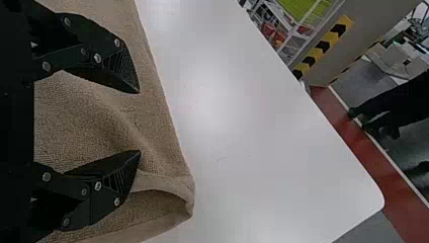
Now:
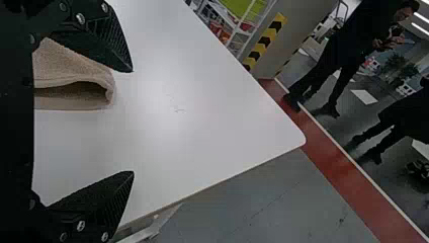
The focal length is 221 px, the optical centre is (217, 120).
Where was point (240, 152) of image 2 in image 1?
[298, 226]
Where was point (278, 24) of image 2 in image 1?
[342, 28]
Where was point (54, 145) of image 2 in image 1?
hidden
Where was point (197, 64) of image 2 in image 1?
[251, 88]
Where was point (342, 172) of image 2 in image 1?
[402, 205]
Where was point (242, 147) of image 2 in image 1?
[301, 217]
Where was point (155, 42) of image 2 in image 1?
[203, 59]
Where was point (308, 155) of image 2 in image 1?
hidden
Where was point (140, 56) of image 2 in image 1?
[183, 79]
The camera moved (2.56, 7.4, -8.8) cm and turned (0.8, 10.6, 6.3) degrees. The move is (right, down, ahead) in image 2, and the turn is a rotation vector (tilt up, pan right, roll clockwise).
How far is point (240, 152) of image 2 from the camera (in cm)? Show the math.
In image 1: (298, 226)
Lens distortion: small
Without the rotation = (298, 226) rotated by (-0.8, -10.6, -6.3) degrees = (265, 217)
Parallax in y = 217 - 152 = 65 px
Pixels from centre = 217 - 120 = 97 px
Depth = (focal length * move down - pixels from centre * move ahead) / parallax = (221 * 7.4 - 97 * (-8.8)) / 65 = (1635.4 - (-853.6)) / 65 = 2489 / 65 = 38.3 cm
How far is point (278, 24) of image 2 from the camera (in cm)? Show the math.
In image 1: (342, 28)
Lens distortion: small
Without the rotation = (342, 28) rotated by (-0.8, -10.6, -6.3) degrees = (283, 28)
Parallax in x = 283 - 278 = 5 px, too small to triangulate
Depth by eye ~ 228.1 cm
